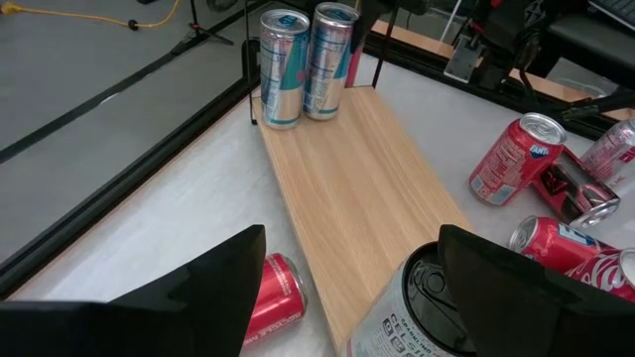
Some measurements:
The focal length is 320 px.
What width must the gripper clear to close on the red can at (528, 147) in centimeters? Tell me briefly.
Maybe 6.0 centimetres.
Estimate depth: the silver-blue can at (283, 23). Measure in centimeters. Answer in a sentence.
I'd estimate 33.5 centimetres.
